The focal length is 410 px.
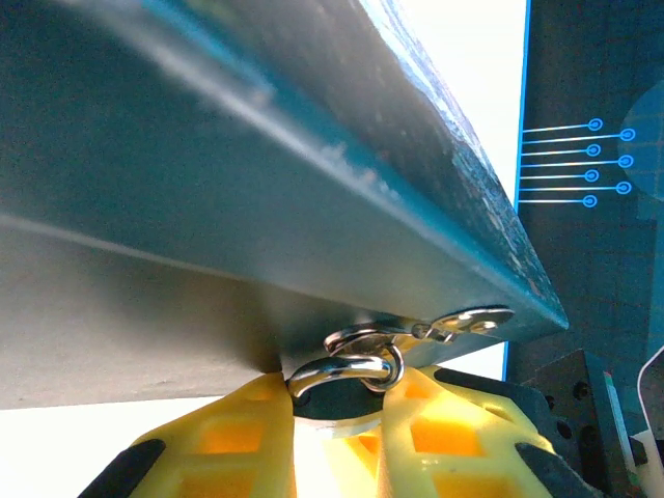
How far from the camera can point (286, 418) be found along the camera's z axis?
2.76 inches

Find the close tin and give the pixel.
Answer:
(259, 175)

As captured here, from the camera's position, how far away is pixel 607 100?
1.872 feet

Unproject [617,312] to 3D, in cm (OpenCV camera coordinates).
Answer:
(39.8, 9.0, 55.6)

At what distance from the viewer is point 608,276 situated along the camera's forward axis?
56.4 cm

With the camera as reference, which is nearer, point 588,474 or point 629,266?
point 588,474

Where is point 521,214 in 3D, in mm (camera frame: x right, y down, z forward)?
(300, -54, 636)

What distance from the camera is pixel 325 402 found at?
0.08 metres

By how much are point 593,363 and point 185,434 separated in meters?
0.15

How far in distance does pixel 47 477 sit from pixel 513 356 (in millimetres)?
642

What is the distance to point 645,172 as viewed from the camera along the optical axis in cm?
54.2

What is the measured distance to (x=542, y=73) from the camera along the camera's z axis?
2.044 ft

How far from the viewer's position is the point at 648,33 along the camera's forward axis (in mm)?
545

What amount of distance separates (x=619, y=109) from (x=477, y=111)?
284 mm

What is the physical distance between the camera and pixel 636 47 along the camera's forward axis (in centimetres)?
55.3

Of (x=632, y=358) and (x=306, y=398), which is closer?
(x=306, y=398)

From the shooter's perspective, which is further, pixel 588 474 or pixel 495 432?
pixel 588 474

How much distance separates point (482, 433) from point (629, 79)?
0.68m
